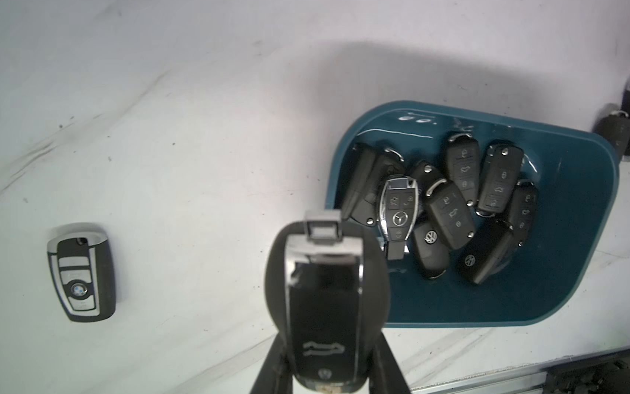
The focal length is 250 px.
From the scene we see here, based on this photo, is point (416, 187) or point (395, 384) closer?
point (395, 384)

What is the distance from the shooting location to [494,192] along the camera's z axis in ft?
0.758

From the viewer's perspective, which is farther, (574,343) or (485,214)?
(574,343)

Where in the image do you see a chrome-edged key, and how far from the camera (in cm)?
[397, 208], 21.3 cm

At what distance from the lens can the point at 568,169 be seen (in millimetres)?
219

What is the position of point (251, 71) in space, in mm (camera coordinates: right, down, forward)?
(-49, -93, 201)

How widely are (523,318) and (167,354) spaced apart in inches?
13.71

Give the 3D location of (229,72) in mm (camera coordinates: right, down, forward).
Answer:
(-66, -91, 199)

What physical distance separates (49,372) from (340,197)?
1.059 ft

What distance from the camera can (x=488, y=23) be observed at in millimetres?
209

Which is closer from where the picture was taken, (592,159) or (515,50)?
(592,159)

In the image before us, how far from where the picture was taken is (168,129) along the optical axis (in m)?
0.205

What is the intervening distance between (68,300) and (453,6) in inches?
15.37

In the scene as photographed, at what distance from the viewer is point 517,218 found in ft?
0.786

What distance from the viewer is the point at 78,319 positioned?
0.221 meters

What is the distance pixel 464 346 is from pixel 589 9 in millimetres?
357

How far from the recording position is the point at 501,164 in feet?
0.735

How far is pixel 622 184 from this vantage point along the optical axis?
27.2cm

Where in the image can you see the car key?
(324, 286)
